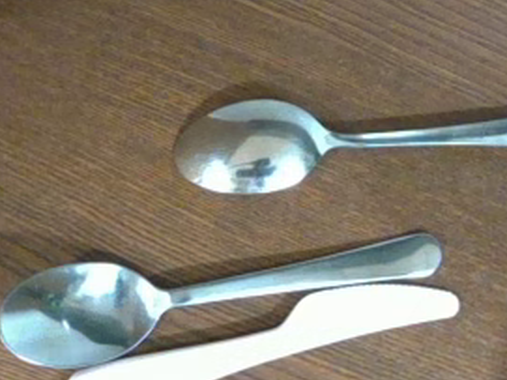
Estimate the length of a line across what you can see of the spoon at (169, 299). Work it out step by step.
Actual size ≈ 19.1 cm
Edges: (1, 328), (440, 255)
Apparent size = sqrt((440 - 1)^2 + (328 - 255)^2) = 445 px
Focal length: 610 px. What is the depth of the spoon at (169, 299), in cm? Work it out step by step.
Depth = focal length * actual size / apparent size = 610 * 19.1 / 445 = 26.2 cm
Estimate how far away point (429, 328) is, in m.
0.272
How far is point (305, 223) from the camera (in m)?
0.274
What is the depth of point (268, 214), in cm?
27.3
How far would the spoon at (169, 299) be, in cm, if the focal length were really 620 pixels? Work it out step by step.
Depth = focal length * actual size / apparent size = 620 * 19.1 / 445 = 26.6 cm
